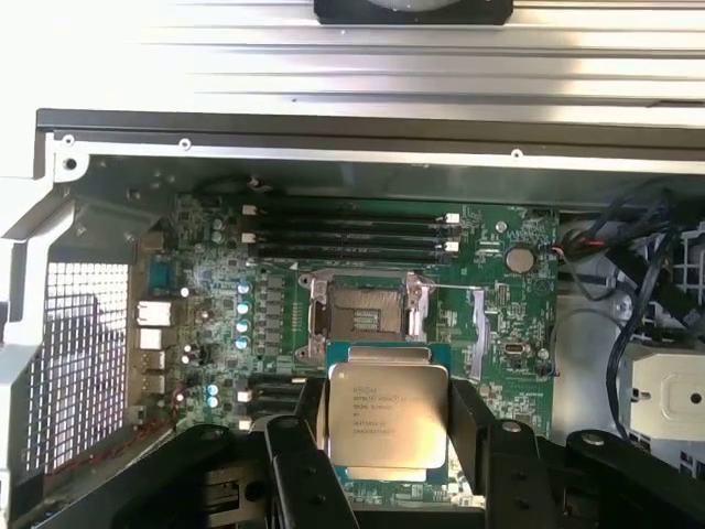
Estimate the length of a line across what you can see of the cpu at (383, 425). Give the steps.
Real size ≈ 4.3 cm
Opposite edges: (382, 481), (385, 346)
Apparent size = √((385 - 382)² + (481 - 346)²) = 135 px
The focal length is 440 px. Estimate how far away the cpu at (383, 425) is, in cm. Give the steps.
Depth = focal length × real size / apparent size = 440 × 4.3 / 135 = 14.0 cm
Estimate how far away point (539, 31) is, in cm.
17.4
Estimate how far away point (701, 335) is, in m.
0.265
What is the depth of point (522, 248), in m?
0.325
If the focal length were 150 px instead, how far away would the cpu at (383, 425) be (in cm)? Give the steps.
Depth = focal length × real size / apparent size = 150 × 4.3 / 135 = 4.8 cm
